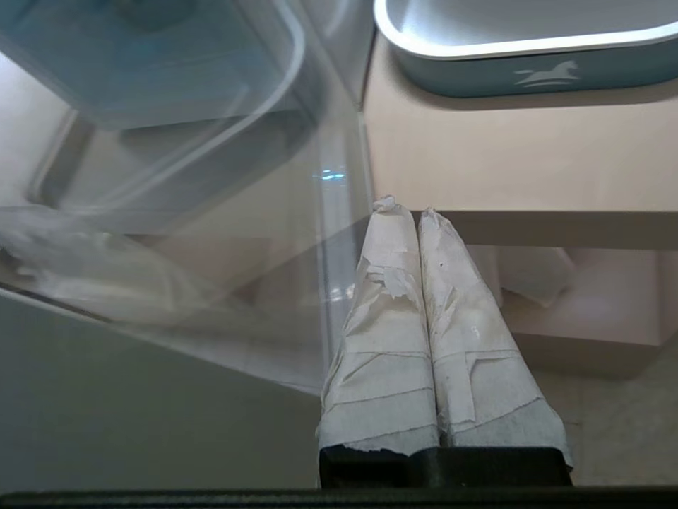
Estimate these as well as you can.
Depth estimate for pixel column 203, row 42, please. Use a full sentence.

From where the picture was taken, pixel column 203, row 42 is about 61.8 centimetres away.

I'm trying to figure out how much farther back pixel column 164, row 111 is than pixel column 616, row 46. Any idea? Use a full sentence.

Taking pixel column 616, row 46 as the reference, pixel column 164, row 111 is farther away by 23.4 centimetres.

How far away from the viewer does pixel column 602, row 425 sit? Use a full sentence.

The distance from the camera to pixel column 602, row 425 is 104.0 centimetres.

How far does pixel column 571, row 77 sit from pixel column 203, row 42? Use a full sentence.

The distance of pixel column 203, row 42 from pixel column 571, row 77 is about 45.9 centimetres.

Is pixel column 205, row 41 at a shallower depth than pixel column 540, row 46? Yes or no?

No

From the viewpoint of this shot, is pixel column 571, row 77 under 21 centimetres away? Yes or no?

No

